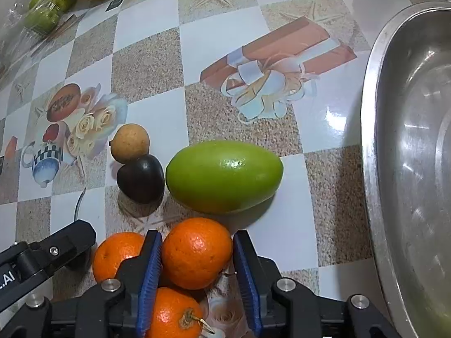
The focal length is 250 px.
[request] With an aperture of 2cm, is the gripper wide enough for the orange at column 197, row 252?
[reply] No
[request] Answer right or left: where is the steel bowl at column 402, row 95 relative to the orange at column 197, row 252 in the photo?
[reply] Right
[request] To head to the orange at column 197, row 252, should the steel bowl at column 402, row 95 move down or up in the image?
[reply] Down
